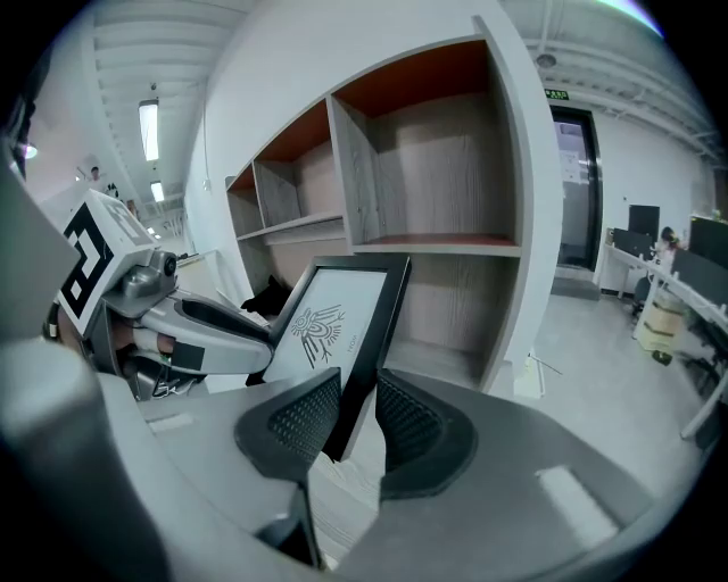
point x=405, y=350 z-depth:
41 cm
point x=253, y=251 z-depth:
68 cm
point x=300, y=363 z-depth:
13 cm
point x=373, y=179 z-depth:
32 cm
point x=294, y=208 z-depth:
50 cm
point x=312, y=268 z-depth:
17 cm
